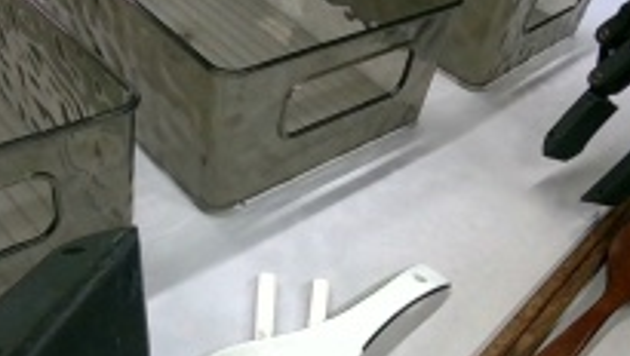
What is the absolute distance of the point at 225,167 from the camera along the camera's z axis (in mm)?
287

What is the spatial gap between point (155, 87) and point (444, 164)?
15.8 centimetres

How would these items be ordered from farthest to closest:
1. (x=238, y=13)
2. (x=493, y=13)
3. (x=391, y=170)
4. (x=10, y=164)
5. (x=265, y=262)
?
(x=238, y=13) → (x=493, y=13) → (x=391, y=170) → (x=265, y=262) → (x=10, y=164)

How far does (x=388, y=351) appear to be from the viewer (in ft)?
0.865

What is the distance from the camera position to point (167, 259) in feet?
0.918

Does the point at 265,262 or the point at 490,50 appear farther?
the point at 490,50

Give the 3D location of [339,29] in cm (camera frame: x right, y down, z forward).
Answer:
(1.6, -9.0, 41.2)

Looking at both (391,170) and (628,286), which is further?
(391,170)

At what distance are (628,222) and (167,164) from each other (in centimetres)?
22.8

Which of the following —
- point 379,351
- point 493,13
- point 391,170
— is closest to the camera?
point 379,351

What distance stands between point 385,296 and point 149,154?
0.436 feet

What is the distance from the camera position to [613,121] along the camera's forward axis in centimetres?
42.5

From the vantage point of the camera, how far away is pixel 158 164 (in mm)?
320

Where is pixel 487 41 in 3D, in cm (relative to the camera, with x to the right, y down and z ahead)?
(10.4, -8.2, 40.1)

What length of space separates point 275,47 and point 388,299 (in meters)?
0.200

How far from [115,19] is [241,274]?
0.406 feet

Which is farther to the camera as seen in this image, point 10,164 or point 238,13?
point 238,13

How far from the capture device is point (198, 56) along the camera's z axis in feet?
0.848

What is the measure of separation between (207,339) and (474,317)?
11.4cm

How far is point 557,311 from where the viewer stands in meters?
0.287

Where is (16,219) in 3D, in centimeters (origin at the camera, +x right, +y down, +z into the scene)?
(-12.2, 1.7, 27.9)

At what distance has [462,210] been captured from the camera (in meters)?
0.335

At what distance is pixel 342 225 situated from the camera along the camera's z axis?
12.32 inches
